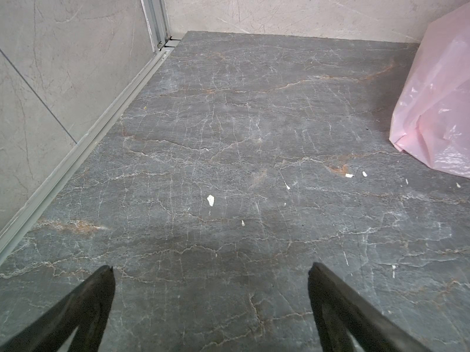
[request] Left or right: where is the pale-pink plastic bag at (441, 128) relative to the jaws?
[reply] Right.
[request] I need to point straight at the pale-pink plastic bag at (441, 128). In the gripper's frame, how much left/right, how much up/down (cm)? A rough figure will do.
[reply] 21 cm to the right, 4 cm up.
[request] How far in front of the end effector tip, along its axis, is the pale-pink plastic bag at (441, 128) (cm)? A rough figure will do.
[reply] ~11 cm.
